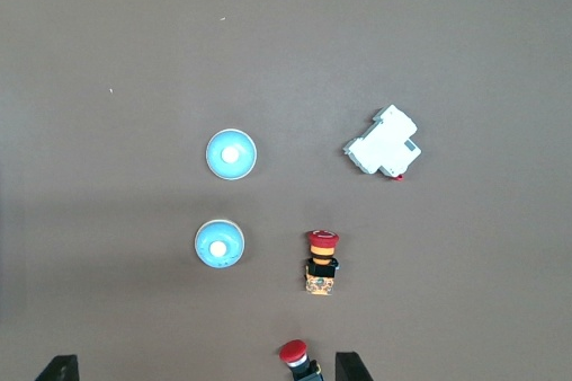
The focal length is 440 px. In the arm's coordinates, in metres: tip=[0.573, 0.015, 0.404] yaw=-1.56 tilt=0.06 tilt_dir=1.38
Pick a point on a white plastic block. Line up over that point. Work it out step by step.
White plastic block: at (386, 150)
Where the gripper would land: (241, 215)
Offset right in the image ≈ 0.175 m
Offset up in the image ≈ 0.081 m
Image right, in the arm's axes = (cos(yaw), sin(yaw)) = (cos(-1.56), sin(-1.56)) = (0.011, -1.000)
Image up, in the arm's axes = (-sin(yaw), cos(yaw)) = (1.000, 0.011)
Move = offset right × image right + offset up × image up = 0.175 × (0.011, -1.000) + 0.081 × (1.000, 0.011) = (0.083, -0.174) m
Target = tip + move = (0.573, 0.015) + (0.083, -0.174) = (0.656, -0.159) m
Length of the move = √(0.083² + (-0.174)²) = 0.193 m
Lined up before moving (within 0.02 m)? 0.193 ≥ 0.02, so no
